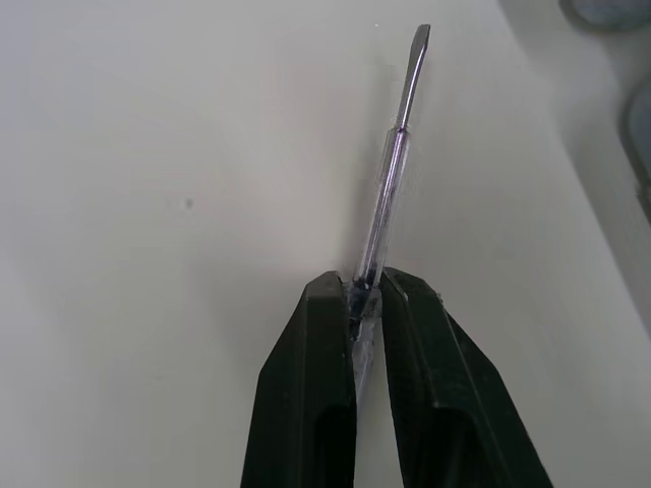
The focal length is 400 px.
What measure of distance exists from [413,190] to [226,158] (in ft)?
0.17

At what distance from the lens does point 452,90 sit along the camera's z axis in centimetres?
10.5

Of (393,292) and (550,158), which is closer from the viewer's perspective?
(393,292)

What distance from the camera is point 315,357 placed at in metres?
0.06

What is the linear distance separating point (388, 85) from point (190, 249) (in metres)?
0.07

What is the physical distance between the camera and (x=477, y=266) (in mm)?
107

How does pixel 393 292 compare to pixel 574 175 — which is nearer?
pixel 393 292

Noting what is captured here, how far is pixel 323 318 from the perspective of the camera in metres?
0.07

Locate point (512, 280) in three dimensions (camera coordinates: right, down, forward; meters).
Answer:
(0.050, 0.010, 0.108)

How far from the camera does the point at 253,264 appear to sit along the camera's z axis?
111 millimetres

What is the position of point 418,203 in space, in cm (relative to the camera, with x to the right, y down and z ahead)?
(2.4, -1.1, 10.6)

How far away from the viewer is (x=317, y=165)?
10.9 cm

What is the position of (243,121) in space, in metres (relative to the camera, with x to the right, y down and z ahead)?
(-0.024, -0.034, 0.110)

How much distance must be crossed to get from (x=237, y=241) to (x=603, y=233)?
99mm

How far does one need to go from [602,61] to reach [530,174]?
0.112 feet

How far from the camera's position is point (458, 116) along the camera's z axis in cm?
10.5

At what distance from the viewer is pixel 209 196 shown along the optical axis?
111mm

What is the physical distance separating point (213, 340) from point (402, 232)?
6.0 centimetres

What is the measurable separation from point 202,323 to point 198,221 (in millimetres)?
29

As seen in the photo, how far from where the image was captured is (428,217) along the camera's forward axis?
106 millimetres

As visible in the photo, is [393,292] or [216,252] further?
[216,252]
